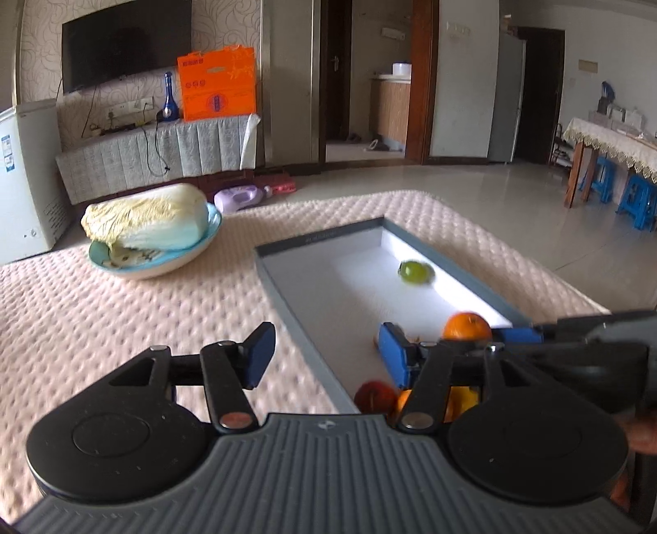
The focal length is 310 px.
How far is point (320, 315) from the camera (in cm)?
28.8
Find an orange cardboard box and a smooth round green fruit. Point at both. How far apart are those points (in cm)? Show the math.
Orange cardboard box: at (217, 80), depth ≈ 131.2 cm
Smooth round green fruit: at (418, 273), depth ≈ 32.2 cm
Offset across the image ≈ 113.5 cm
Depth offset = 131.2 - 32.2 = 99.0 cm
Distance = sqrt(offset across the image^2 + depth offset^2) = sqrt(113.5^2 + 99.0^2) = 150.6 cm
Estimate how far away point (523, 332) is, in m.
0.18
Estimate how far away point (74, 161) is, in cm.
119.5
